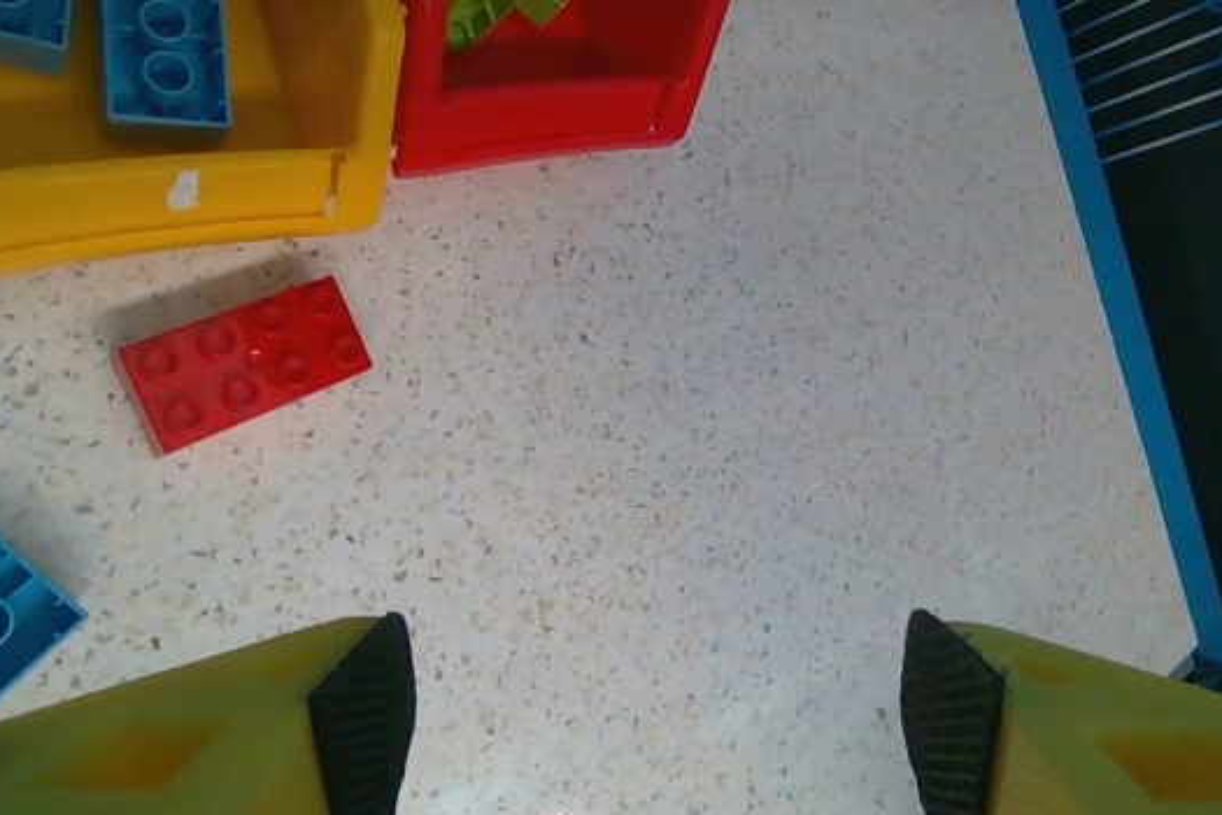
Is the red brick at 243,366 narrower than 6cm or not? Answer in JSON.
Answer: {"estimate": true}
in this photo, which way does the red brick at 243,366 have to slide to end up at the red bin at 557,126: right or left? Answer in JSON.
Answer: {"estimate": "right"}
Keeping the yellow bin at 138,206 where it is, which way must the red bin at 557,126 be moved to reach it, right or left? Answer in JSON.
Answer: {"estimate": "left"}
